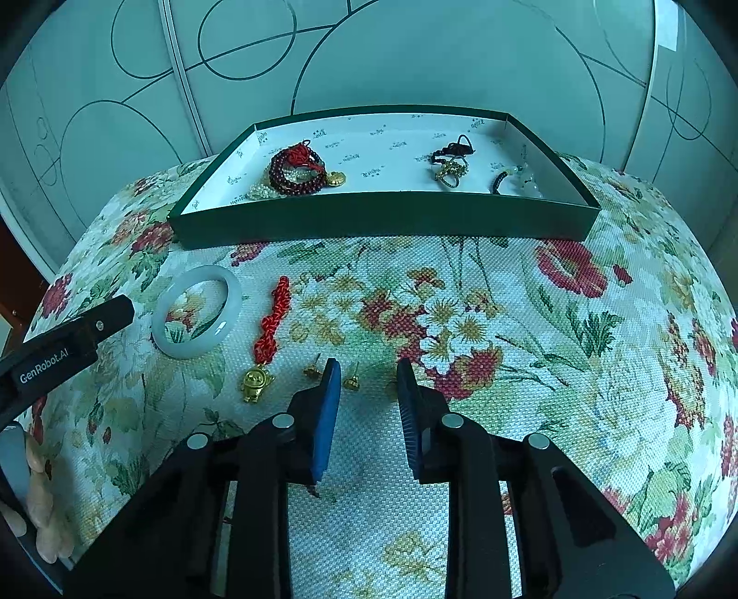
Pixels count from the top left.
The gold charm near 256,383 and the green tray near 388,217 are 125 mm apart.
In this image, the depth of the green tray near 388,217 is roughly 176 mm.
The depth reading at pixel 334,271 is 175 mm.
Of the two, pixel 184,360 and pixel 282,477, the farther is pixel 184,360.
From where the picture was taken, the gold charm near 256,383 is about 126 mm away.
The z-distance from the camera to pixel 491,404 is 118 mm.
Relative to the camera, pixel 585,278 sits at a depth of 158 mm.
